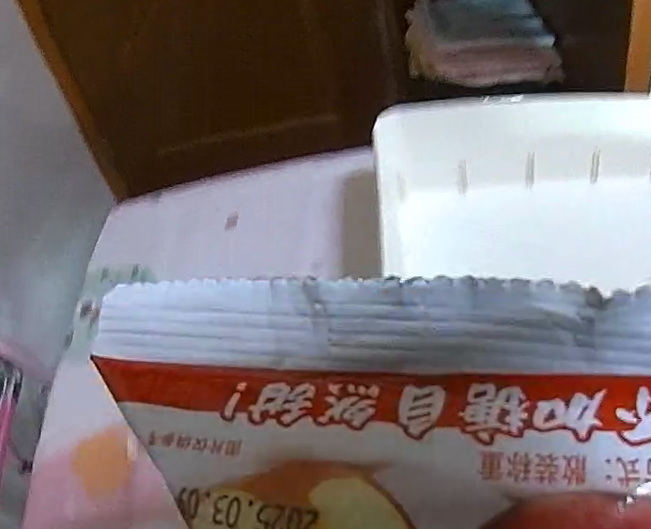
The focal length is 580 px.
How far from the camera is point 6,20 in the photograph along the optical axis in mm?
1215

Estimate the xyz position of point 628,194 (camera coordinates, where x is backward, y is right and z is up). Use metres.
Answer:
(-0.464, 0.263, 0.074)

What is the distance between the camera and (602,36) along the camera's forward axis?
34.87 inches

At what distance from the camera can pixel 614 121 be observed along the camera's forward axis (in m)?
0.441

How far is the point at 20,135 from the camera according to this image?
1.272 m

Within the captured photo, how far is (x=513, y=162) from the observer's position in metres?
0.477

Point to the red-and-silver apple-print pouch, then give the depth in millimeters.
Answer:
[423, 484], 62 millimeters

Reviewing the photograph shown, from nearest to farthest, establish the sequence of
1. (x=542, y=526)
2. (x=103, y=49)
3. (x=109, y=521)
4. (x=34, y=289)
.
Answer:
(x=542, y=526), (x=109, y=521), (x=34, y=289), (x=103, y=49)

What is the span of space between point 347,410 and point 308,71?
1.507 m

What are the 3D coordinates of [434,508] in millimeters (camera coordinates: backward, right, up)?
(-61, 12, -28)

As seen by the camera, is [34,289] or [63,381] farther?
[34,289]

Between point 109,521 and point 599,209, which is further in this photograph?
point 599,209

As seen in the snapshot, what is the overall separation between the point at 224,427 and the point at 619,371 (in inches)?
1.94

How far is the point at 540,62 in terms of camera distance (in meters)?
1.106

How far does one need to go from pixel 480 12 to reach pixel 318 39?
406 millimetres

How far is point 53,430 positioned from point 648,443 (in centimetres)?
46.1

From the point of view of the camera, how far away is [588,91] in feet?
3.277

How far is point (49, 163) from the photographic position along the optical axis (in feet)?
4.570
